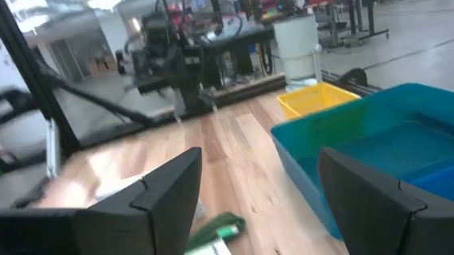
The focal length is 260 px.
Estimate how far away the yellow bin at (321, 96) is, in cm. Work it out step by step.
Physical size ≈ 12.4 cm
Edge pixels: (283, 108), (343, 89)
Size in pixels = √((343 - 283)² + (108 - 89)²) = 63 px
Distance from the camera = focal length · physical size / size in pixels = 260 · 12.4 / 63 = 51.2 cm
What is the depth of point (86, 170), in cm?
59.9
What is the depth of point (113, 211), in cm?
5.6
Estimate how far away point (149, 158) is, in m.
0.576
